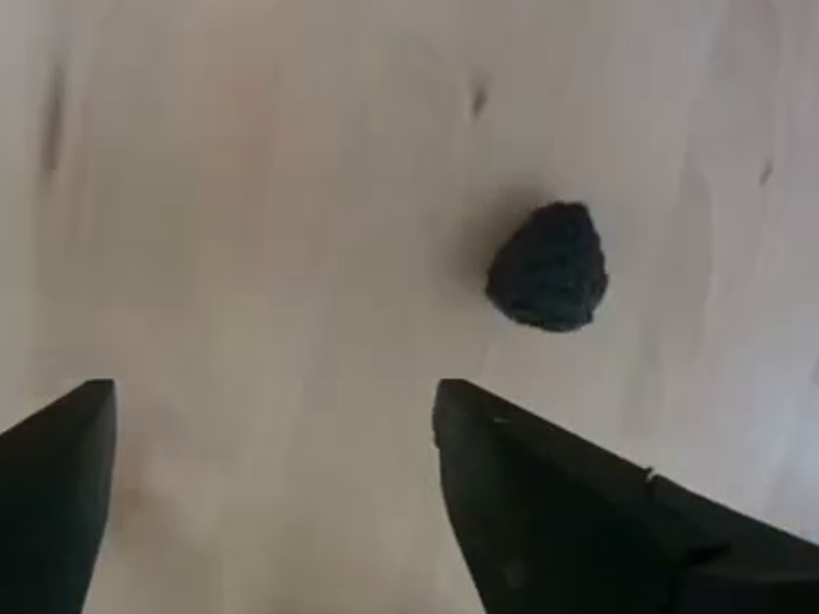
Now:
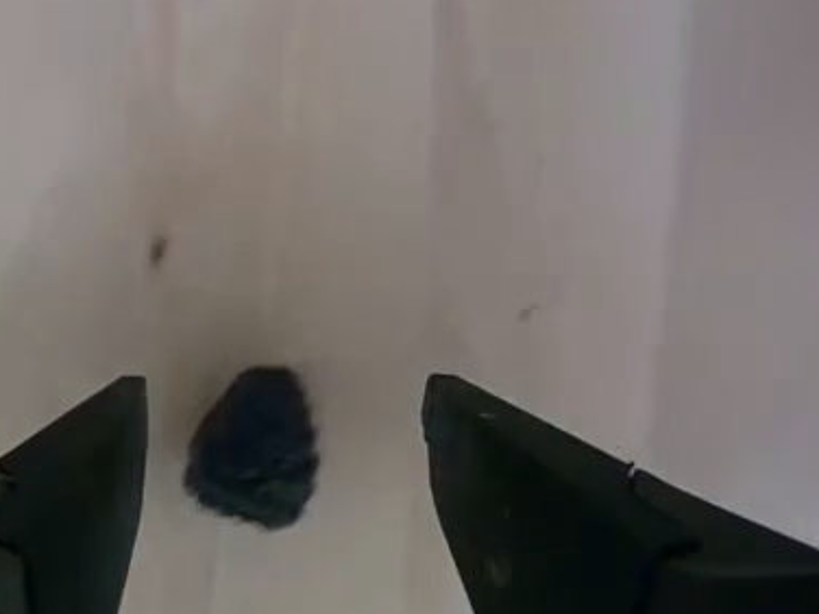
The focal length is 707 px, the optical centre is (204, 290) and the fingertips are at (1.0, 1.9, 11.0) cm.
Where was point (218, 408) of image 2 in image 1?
[515, 239]
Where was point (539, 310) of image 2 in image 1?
[775, 172]
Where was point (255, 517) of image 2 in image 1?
[552, 325]
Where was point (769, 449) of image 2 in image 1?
out of view
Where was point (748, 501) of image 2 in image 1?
out of view
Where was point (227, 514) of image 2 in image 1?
[526, 323]
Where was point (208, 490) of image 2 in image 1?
[508, 304]
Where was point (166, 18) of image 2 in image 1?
out of view
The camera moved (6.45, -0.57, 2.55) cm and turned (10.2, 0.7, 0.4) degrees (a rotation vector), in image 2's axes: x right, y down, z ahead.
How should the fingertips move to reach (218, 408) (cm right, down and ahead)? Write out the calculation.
Match in image 1: (515, 239)
Lens distortion: small
With the camera's turn undone = (515, 239) rotated by (-10.2, -0.7, -0.4) degrees = (506, 363)
Disparity in x = 506 − 218 = 288 px
Pixels from centre = 506 − 204 = 302 px
Depth = (focal length × move right − pixels from centre × move ahead) / disparity = (707 × 6.45 − 302 × 2.55) / 288 = (4560.15 − 770.1) / 288 = 3790.05 / 288 = 13.2 cm
Right of the camera = (x − centre x) × depth / focal length = (218 − 204) × 13.2 / 707 = 0.3 cm
Down from the camera = (y − centre y) × depth / focal length = (408 − 290) × 13.2 / 707 = 2.2 cm
From the fingertips = (right, down, depth) − fingertips = (0.3, 2.2, 13.2) − (1.0, 1.9, 11.0) = (-0.7, 0.3, 2.2) cm
Would closing now pinch that exact spot? no
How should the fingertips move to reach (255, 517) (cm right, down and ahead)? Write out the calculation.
Match in image 1: (552, 325)
Lens distortion: small
With the camera's turn undone = (552, 325) rotated by (-10.2, -0.7, -0.4) degrees = (550, 451)
Disparity in x = 550 − 255 = 295 px
Pixels from centre = 550 − 204 = 346 px
Depth = (focal length × move right − pixels from centre × move ahead) / disparity = (707 × 6.45 − 346 × 2.55) / 295 = (4560.15 − 882.3) / 295 = 3677.85 / 295 = 12.5 cm
Right of the camera = (x − centre x) × depth / focal length = (255 − 204) × 12.5 / 707 = 0.9 cm
Down from the camera = (y − centre y) × depth / focal length = (517 − 290) × 12.5 / 707 = 4.0 cm
From the fingertips = (right, down, depth) − fingertips = (0.9, 4.0, 12.5) − (1.0, 1.9, 11.0) = (-0.1, 2.1, 1.5) cm
Would closing now pinch that exact spot? no
